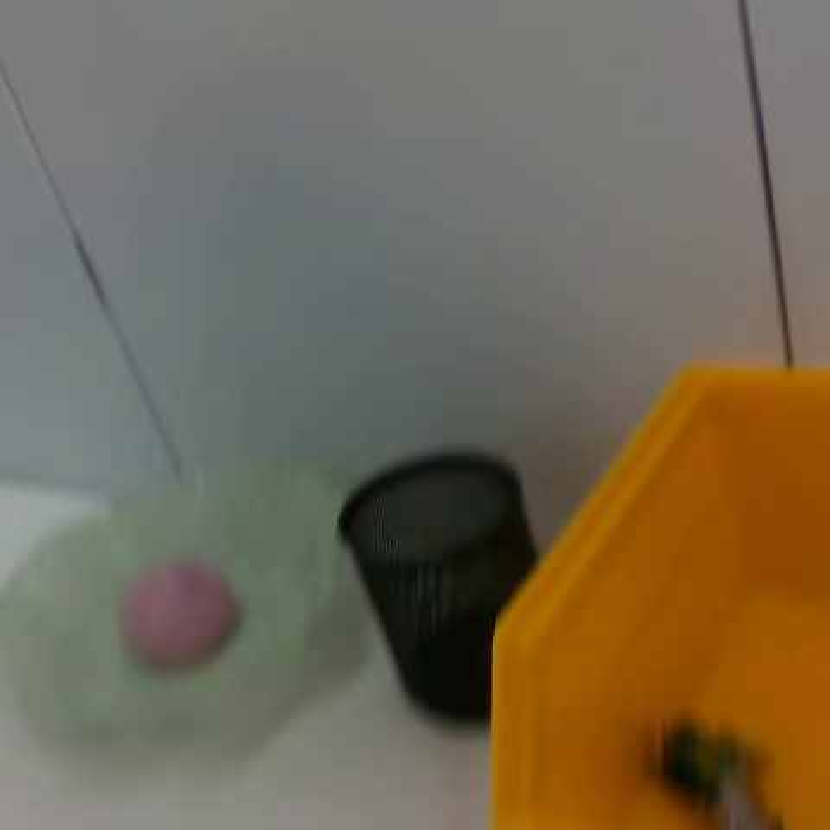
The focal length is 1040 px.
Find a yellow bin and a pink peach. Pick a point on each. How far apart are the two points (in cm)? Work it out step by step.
Yellow bin: pixel (640, 675), depth ≈ 42.5 cm
Pink peach: pixel (178, 616), depth ≈ 56.5 cm
Gap in the image plane ≈ 20.1 cm
Depth gap = 56.5 − 42.5 = 14.0 cm
Distance = √(gap in the image plane² + depth gap²) = √(20.1² + 14.0²) = 24.5 cm
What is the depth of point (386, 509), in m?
0.479
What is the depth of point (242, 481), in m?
0.655
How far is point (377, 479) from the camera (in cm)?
48.2
